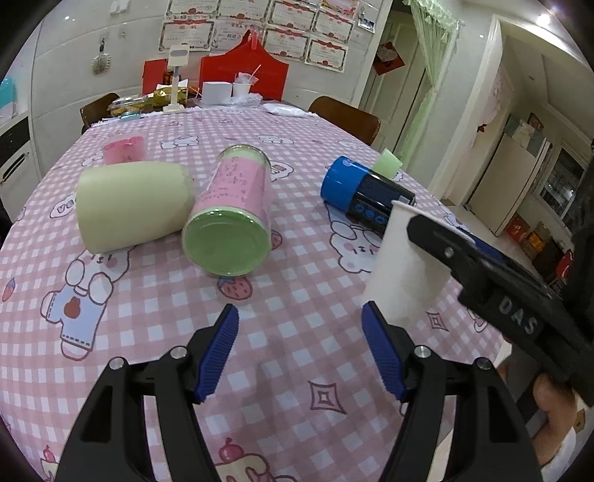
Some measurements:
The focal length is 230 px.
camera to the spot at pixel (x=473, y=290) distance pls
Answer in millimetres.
about 73 mm
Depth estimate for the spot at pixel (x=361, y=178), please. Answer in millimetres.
about 257 mm
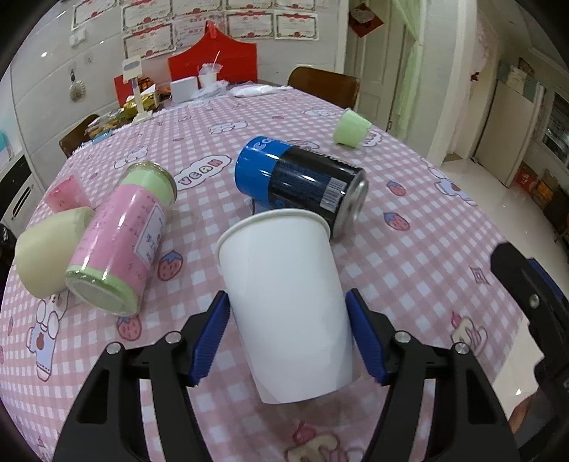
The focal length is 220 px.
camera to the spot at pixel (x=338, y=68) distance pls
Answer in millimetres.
about 1142 mm
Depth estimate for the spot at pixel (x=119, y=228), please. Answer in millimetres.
about 126 mm
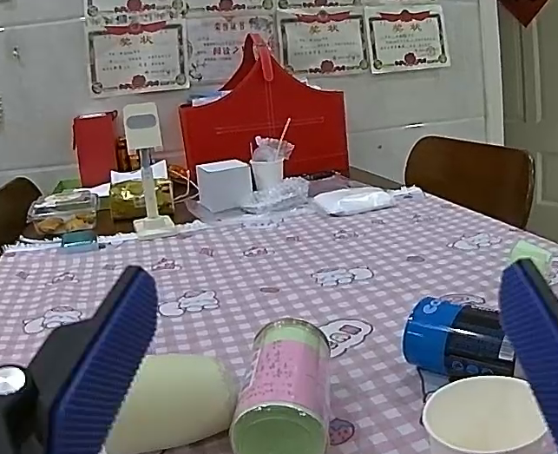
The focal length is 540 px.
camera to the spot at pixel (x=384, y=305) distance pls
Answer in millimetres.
about 623 mm
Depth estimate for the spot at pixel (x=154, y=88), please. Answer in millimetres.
about 1422 mm
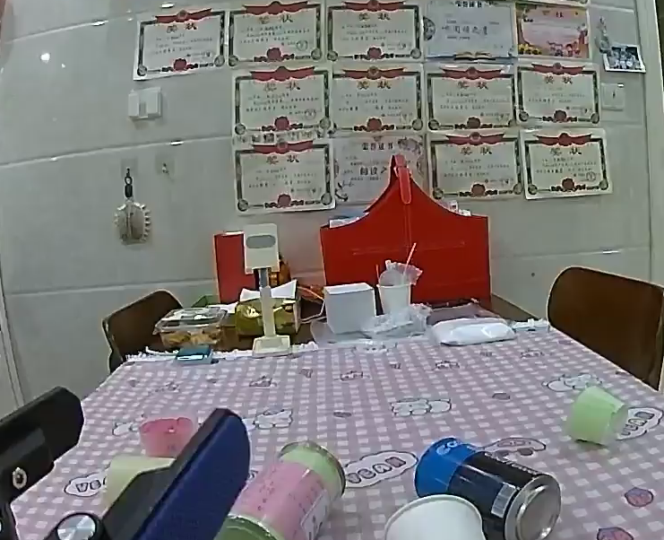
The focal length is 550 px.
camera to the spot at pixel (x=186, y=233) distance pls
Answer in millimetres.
about 1560 mm
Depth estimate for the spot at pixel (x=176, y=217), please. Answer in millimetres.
about 1555 mm
